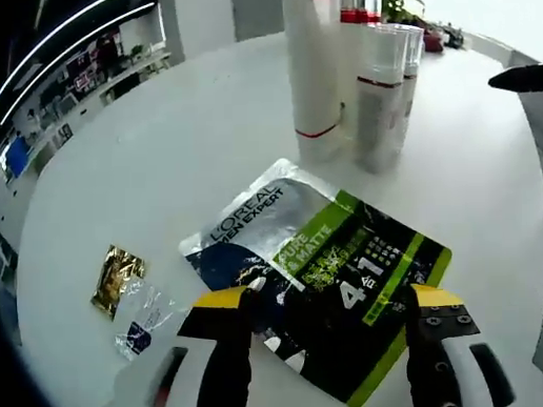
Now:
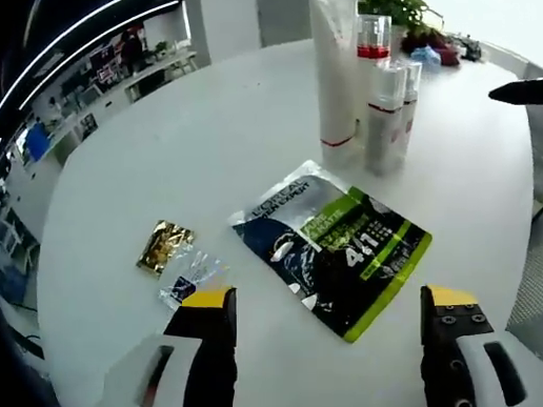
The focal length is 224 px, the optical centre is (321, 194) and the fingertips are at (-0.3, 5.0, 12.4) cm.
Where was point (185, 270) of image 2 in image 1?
[138, 312]
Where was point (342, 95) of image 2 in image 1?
[323, 69]
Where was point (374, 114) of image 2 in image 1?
[366, 90]
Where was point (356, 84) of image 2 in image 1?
[340, 57]
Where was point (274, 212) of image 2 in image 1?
[237, 235]
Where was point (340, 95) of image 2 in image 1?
[320, 69]
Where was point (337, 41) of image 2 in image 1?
out of view
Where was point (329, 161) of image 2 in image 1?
[308, 157]
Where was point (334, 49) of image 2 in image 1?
[309, 6]
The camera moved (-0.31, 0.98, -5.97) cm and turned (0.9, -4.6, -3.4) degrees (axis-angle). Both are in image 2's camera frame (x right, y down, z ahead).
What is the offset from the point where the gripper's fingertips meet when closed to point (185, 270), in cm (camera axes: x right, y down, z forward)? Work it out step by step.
Match in image 1: (138, 312)
Lens distortion: too large to triangulate
Depth by eye ≈ 17.3 cm
Right of the camera ≈ -12.9 cm
Down from the camera ≈ 7.2 cm
From the fingertips = (right, down, depth) − fingertips = (-12.9, 7.2, 17.3) − (-0.3, 5.0, 12.4) = (-12.6, 2.2, 4.9) cm
Between the fingers? no
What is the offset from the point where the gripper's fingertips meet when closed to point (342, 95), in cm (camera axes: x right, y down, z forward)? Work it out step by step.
Match in image 1: (323, 69)
Lens distortion: too large to triangulate
Depth by eye ≈ 19.6 cm
Right of the camera ≈ 1.9 cm
Down from the camera ≈ -9.4 cm
From the fingertips = (right, down, depth) − fingertips = (1.9, -9.4, 19.6) − (-0.3, 5.0, 12.4) = (2.2, -14.4, 7.2) cm
Between the fingers? no
